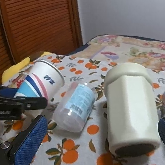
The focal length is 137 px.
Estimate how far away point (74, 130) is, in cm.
21.6
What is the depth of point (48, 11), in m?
0.923
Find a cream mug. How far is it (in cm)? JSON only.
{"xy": [132, 108], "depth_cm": 16.6}
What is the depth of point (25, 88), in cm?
18.3
